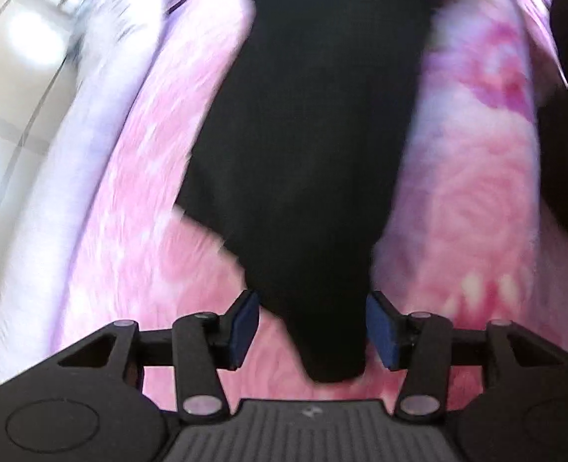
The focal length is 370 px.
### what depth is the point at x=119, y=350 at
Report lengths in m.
0.084 metres from the camera.

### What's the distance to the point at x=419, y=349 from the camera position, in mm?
Depth: 82 millimetres.

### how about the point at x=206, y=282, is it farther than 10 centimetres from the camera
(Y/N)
Y

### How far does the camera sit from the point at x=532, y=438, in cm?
Maybe 4.5 centimetres.

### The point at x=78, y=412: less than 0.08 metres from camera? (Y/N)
Y

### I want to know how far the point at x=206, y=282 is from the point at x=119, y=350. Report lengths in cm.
~25.4 centimetres

